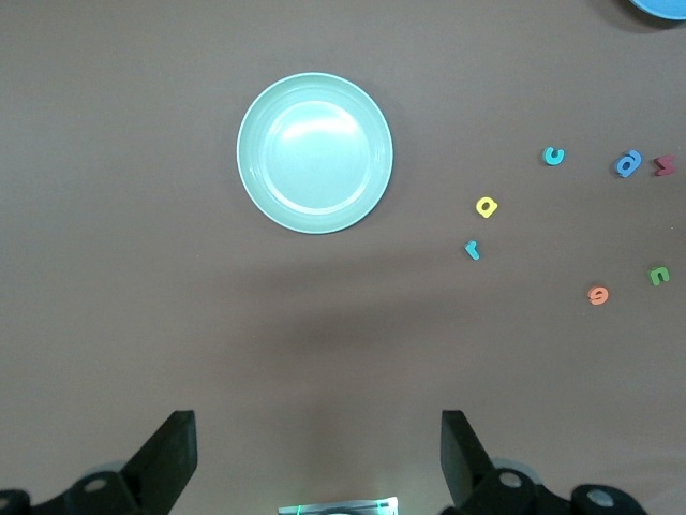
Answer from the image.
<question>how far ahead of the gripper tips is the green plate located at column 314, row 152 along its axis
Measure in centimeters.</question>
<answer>I'd say 39.1 centimeters.</answer>
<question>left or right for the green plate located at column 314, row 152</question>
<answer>Easy: left.</answer>
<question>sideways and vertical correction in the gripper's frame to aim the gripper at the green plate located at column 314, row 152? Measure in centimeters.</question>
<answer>You'd move 3.2 centimeters to the left and 17.0 centimeters up.</answer>
